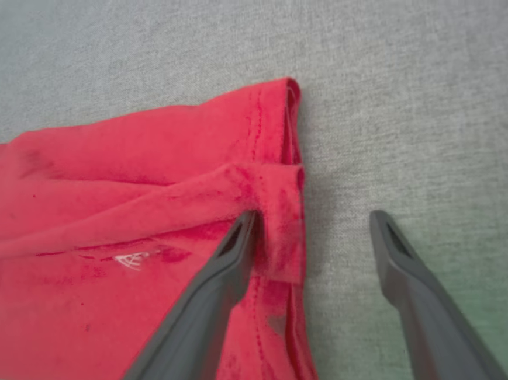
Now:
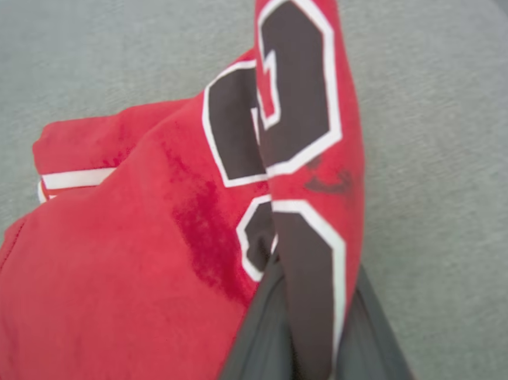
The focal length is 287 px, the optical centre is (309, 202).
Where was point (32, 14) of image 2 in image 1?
out of view
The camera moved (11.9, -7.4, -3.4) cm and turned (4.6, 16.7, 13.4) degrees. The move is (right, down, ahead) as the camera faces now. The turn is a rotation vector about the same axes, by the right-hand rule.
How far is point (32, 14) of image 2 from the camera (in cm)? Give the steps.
Same point in image 1: out of view, so can't triangulate
Depth: about 22.4 cm
